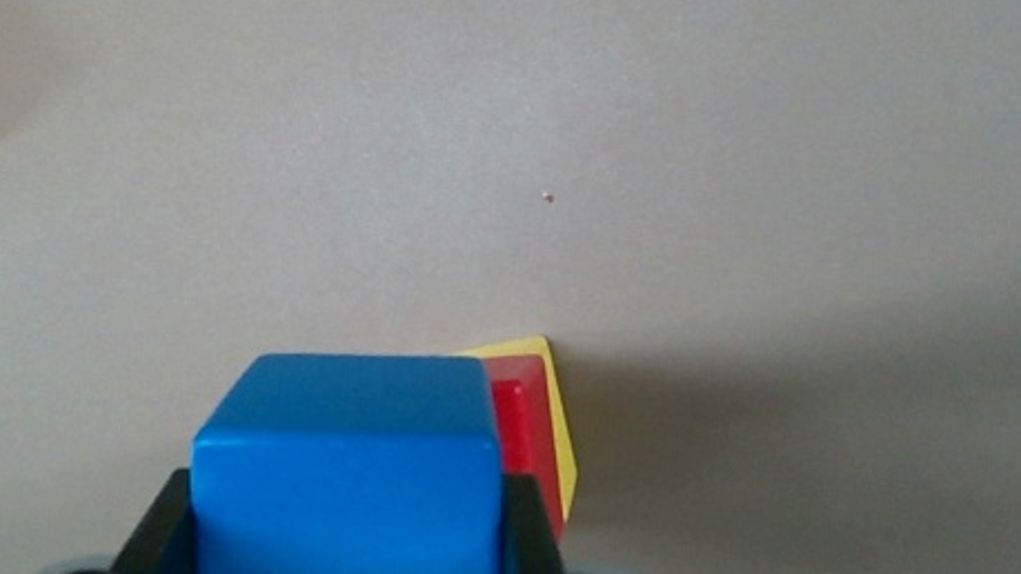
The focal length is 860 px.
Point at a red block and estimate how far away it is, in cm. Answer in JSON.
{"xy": [517, 379], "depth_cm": 20.3}
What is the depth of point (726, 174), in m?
0.28
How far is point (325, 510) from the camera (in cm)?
13.8
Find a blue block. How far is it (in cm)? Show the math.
Location: (345, 474)
Edges: (197, 533), (497, 540)
Size in pixels = sqrt((497 - 197)^2 + (540 - 533)^2) = 300 px
True size ≈ 4.8 cm
Distance = focal length * true size / size in pixels = 860 * 4.8 / 300 = 13.8 cm
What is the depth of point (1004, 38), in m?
0.27
